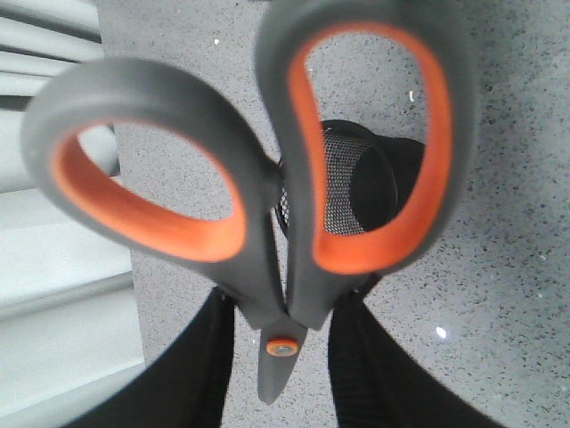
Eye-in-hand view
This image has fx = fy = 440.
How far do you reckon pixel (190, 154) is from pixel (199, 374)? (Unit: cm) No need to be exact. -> around 43cm
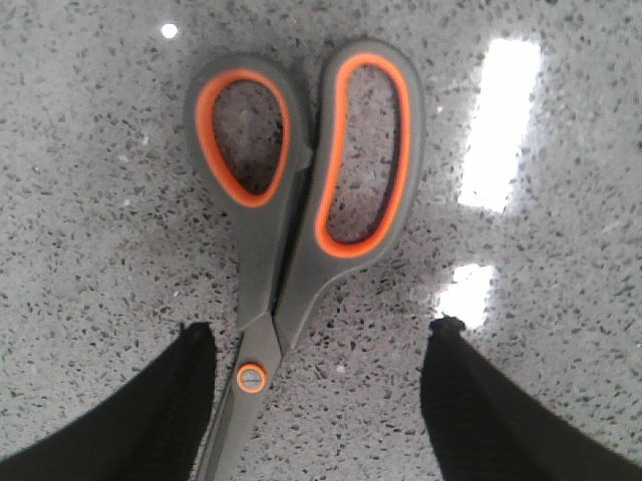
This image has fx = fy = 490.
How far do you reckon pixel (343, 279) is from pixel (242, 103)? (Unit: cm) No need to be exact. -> around 7cm
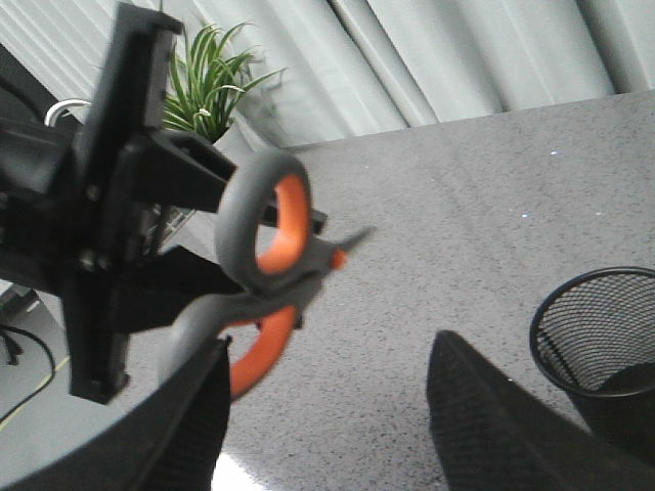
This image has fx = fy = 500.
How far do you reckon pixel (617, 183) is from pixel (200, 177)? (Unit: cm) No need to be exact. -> around 45cm
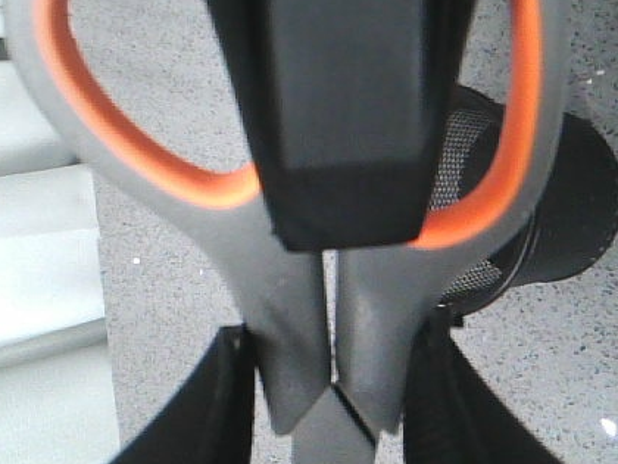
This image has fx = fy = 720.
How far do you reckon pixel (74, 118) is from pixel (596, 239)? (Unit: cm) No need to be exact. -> around 26cm
